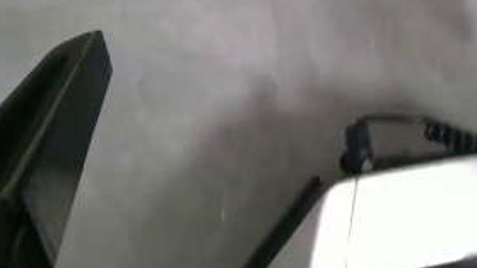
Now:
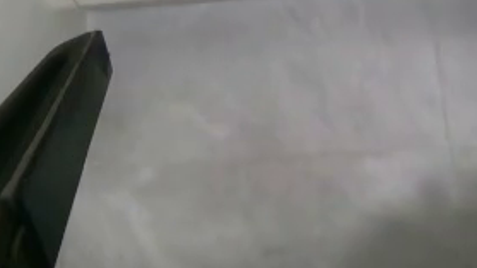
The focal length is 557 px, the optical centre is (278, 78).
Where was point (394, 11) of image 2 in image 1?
out of view
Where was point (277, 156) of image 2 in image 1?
[90, 0]
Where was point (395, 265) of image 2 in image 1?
[217, 101]
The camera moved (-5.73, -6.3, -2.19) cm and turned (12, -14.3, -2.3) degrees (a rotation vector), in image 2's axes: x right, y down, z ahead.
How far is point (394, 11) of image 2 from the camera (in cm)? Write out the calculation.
Same point in image 1: out of view, so can't triangulate
Depth by eye ~ 87.5 cm
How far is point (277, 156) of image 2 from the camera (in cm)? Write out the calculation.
Same point in image 1: (90, 0)
Lens distortion: small
Without the rotation = (90, 0) rotated by (-12, 14.3, 2.3) degrees = (238, 114)
Disparity in y = 114 - 156 = -42 px
Pixels from centre = 114 - 78 = 36 px
Depth = (focal length * move down - pixels from centre * move ahead) / disparity = (557 * (-6.3) - 36 * (-2.19)) / (-42) = (-3509.1 - (-78.84)) / (-42) = -3430.26 / (-42) = 81.7 cm
